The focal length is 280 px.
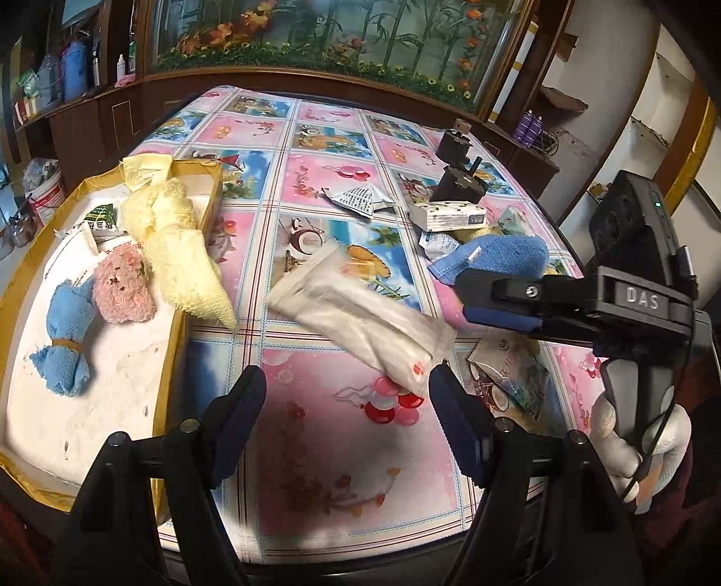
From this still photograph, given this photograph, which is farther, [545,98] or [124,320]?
[545,98]

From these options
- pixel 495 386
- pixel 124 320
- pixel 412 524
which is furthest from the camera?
pixel 495 386

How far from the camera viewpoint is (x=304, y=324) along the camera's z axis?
7.65 inches

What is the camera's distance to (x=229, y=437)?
0.239 ft

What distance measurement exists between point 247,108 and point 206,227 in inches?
16.05

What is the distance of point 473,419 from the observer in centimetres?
7.4

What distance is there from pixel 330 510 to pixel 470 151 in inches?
26.71

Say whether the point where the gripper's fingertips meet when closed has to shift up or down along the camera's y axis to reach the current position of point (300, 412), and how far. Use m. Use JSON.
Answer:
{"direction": "down", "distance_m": 0.036}

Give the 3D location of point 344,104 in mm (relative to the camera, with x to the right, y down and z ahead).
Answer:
(-6, -467, 564)

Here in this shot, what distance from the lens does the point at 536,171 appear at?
122.7 centimetres

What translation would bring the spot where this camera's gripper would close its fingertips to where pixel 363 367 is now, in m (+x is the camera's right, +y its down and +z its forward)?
(0.012, 0.014, 0.054)

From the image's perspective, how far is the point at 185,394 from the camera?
14.2 centimetres

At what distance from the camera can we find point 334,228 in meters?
0.27

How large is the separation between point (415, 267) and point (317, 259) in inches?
3.84

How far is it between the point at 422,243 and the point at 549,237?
0.30 m

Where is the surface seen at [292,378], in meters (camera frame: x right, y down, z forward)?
(-0.035, 0.052, 0.169)

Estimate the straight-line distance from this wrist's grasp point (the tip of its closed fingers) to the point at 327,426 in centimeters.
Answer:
5.2

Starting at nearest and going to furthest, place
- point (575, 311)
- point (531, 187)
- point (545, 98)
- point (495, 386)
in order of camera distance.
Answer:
point (575, 311)
point (495, 386)
point (545, 98)
point (531, 187)

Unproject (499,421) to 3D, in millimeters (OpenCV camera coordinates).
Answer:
(48, 39, 71)

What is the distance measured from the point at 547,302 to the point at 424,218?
18.2 centimetres

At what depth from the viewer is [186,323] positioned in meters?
0.13

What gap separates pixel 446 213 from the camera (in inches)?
9.88

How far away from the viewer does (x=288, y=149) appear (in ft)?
1.14

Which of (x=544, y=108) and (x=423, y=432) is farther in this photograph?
(x=544, y=108)

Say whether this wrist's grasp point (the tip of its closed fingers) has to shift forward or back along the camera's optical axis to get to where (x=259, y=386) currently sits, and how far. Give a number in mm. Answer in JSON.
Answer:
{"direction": "back", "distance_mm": 28}

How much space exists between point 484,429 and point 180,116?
0.56m

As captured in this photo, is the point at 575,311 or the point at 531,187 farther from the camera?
the point at 531,187
